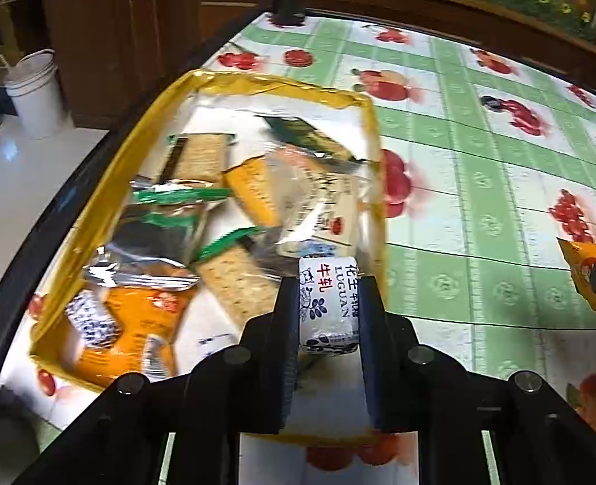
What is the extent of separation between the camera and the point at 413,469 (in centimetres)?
16.2

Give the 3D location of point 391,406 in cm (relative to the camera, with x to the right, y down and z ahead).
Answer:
(1.9, 3.7, 7.0)

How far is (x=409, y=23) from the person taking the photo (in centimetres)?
104.8

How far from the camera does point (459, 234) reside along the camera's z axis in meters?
0.27

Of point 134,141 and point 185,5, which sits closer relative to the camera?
point 134,141

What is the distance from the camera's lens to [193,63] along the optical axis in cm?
41.0

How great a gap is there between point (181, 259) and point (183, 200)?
4.5cm

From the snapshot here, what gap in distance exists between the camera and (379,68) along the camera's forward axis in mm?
439

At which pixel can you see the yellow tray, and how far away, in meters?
(114, 186), 0.225 meters

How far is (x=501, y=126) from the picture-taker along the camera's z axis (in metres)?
0.38

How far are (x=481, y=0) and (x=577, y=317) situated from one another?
1.25m

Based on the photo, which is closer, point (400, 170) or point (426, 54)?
point (400, 170)

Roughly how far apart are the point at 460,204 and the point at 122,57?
1442mm

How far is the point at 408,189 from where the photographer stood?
0.29m

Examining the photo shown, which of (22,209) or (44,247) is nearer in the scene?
(44,247)

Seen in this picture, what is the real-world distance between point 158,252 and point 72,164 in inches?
60.01

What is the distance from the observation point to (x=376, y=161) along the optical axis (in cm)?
26.0

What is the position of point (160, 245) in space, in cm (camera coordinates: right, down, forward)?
(-8.3, 0.4, 20.4)
